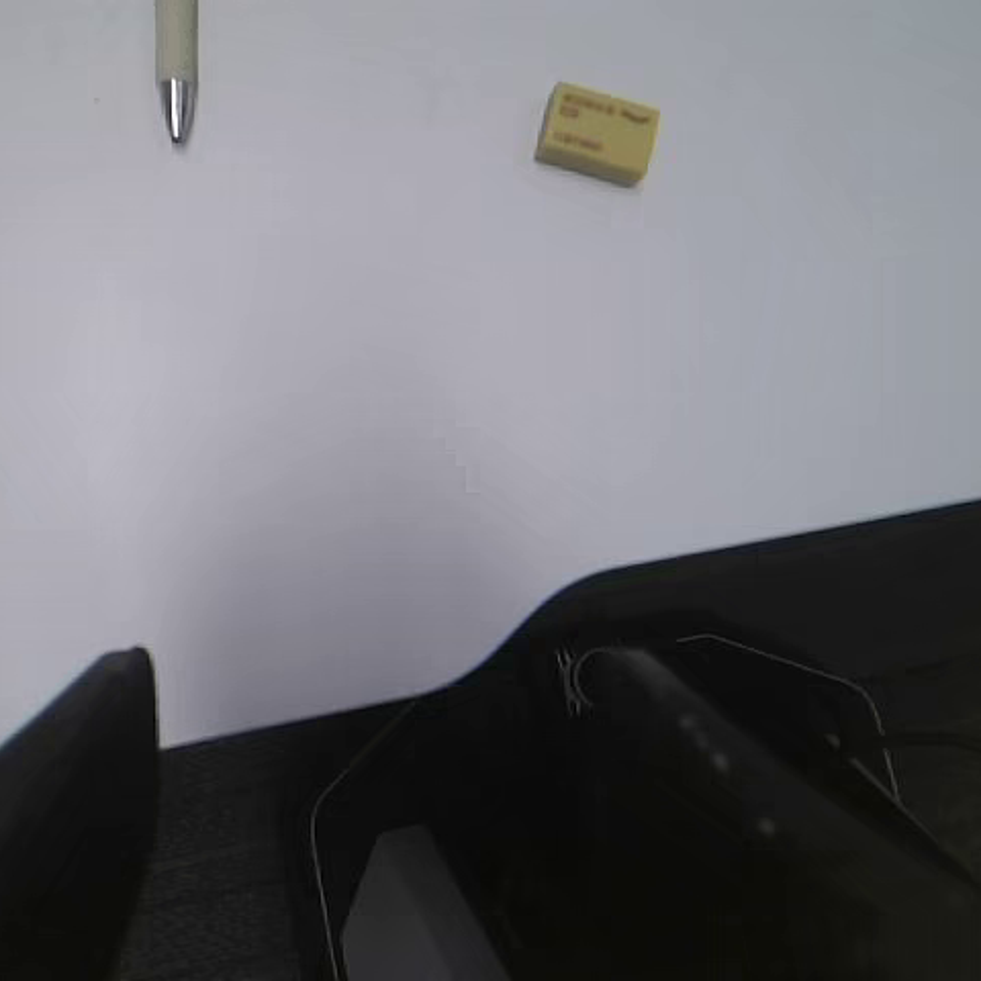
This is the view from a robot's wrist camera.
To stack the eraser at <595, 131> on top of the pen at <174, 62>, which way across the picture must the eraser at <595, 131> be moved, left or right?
left
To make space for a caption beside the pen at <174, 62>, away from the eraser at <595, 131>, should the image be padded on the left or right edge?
left
